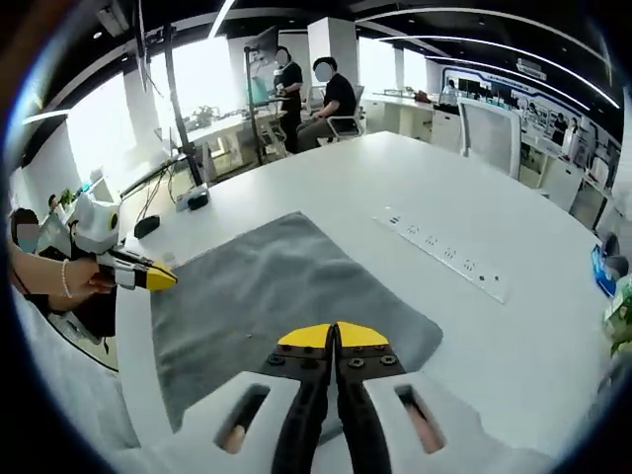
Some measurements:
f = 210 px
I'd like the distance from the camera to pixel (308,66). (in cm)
I'd say 365.6 centimeters.
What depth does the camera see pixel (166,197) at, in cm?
It's roughly 238.8 centimeters from the lens.
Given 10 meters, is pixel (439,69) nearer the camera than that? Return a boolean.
true
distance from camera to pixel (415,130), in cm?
Approximately 330.5 centimeters.
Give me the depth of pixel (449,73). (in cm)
Maybe 412.7 centimeters.
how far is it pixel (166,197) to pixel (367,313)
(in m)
Approximately 3.293 meters.
